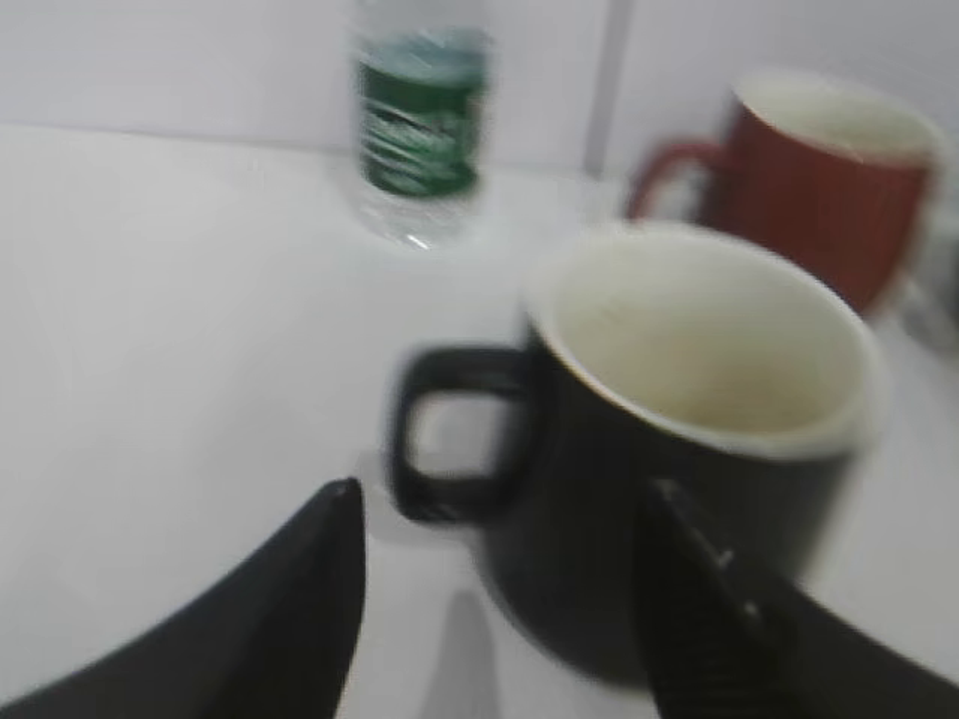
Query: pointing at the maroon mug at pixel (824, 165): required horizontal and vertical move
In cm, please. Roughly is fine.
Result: Right by 12 centimeters, up by 4 centimeters
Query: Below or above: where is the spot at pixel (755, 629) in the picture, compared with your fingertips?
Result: Below
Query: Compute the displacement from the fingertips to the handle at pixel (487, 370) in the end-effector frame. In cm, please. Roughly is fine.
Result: Left by 0 centimeters, up by 1 centimeter, forward by 6 centimeters
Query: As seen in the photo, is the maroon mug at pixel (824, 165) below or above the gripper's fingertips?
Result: Above
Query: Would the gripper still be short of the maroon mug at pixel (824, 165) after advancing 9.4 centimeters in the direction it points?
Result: Yes
